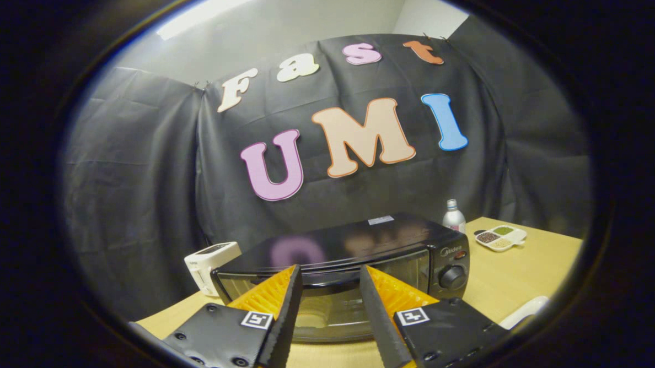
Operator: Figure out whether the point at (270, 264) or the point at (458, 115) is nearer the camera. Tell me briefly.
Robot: The point at (270, 264), by the look of it.
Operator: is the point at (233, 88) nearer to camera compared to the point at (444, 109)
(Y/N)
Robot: N.
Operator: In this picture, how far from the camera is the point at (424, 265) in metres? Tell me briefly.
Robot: It's roughly 0.156 metres from the lens.
